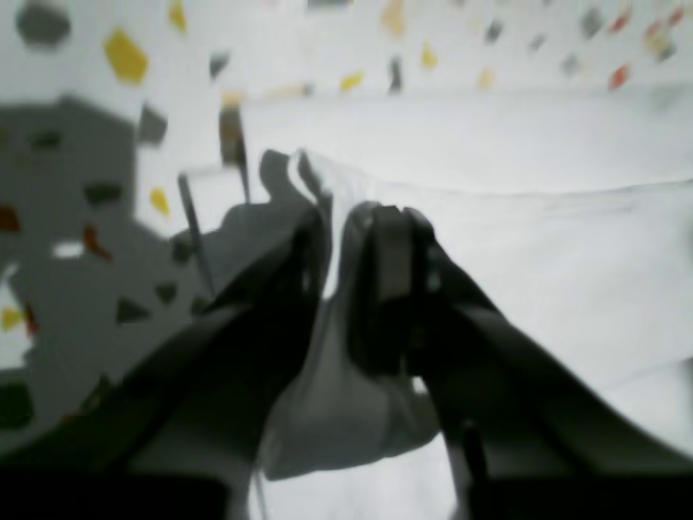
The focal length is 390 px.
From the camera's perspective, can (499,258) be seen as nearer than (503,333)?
No

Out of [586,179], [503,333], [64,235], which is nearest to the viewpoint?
[503,333]

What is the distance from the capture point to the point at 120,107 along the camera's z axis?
12.5cm

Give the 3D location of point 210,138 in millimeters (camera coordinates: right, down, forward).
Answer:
(-45, -40, 131)

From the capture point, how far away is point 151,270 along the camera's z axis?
0.420 feet

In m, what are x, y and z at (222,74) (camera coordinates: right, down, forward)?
(-0.041, -0.061, 0.132)

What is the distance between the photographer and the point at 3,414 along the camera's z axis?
119mm

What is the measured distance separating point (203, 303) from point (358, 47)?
105 millimetres

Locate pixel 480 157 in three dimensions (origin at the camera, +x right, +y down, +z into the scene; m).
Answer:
(0.053, -0.041, 0.154)

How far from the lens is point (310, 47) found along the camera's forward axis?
0.138 meters

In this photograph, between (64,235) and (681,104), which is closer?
(64,235)

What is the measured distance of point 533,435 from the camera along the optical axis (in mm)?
55

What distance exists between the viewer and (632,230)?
0.568 ft

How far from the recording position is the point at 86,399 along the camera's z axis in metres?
0.124

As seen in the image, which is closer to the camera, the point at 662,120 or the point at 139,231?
the point at 139,231

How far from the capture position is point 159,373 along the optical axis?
0.063 metres

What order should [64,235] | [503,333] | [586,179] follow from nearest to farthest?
[503,333], [64,235], [586,179]

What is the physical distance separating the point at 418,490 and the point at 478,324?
0.350 feet

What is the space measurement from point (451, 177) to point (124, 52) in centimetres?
11.8

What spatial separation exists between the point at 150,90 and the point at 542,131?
14.6 cm

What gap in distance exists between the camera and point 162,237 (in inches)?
5.07

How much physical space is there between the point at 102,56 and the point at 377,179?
0.095 m

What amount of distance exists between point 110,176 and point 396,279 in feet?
0.317
